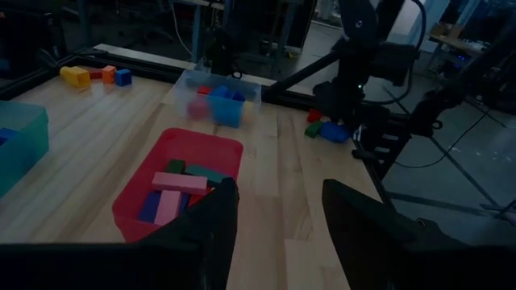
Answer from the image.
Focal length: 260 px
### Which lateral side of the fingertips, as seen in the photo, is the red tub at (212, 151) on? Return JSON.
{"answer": "left"}

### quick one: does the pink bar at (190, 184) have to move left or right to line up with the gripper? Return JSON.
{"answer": "right"}

